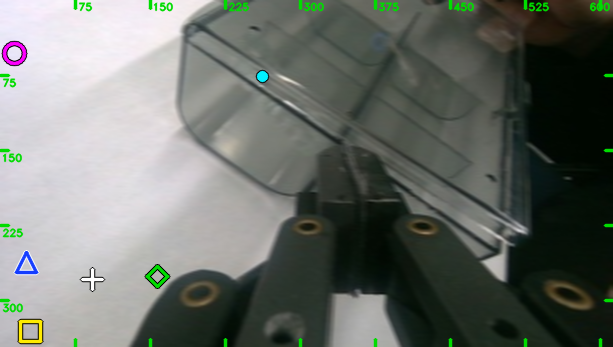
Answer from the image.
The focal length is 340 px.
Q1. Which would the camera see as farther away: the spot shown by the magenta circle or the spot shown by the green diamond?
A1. It would be the spot shown by the magenta circle.

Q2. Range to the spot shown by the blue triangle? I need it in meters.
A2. About 0.096 metres.

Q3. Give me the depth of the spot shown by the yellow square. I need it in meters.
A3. About 0.088 metres.

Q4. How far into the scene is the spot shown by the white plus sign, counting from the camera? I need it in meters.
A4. I'd estimate 0.100 metres.

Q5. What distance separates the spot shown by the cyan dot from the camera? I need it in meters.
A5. Looks like 0.107 metres.

